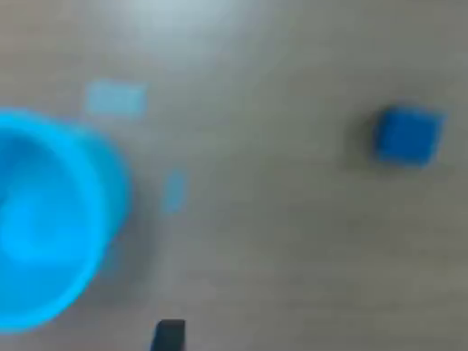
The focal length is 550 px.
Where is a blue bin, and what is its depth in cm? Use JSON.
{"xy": [35, 190], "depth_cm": 32.7}
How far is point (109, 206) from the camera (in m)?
0.264
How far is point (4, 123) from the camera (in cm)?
25.4
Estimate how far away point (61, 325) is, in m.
0.341
